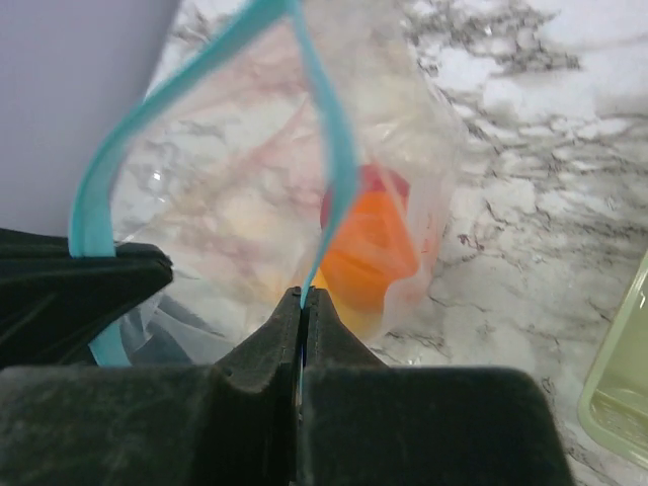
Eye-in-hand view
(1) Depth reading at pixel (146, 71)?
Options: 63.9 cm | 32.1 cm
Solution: 63.9 cm
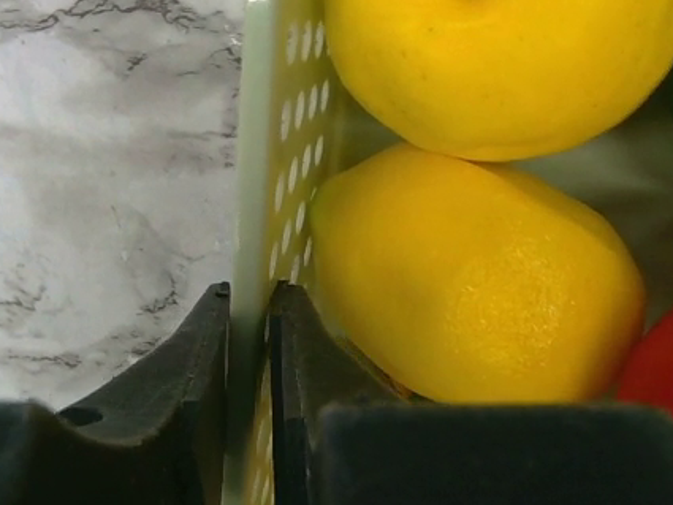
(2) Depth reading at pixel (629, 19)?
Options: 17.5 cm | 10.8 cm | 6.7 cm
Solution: 10.8 cm
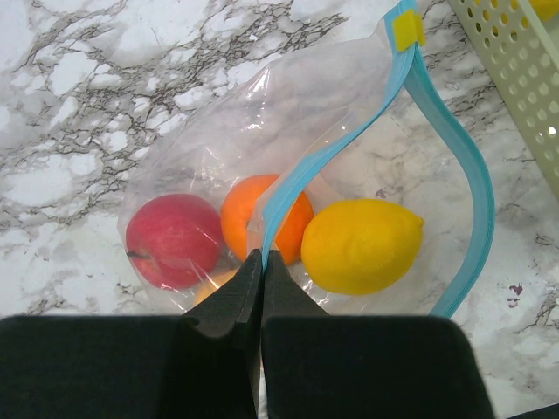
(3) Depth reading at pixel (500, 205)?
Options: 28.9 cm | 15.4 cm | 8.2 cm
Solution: 28.9 cm
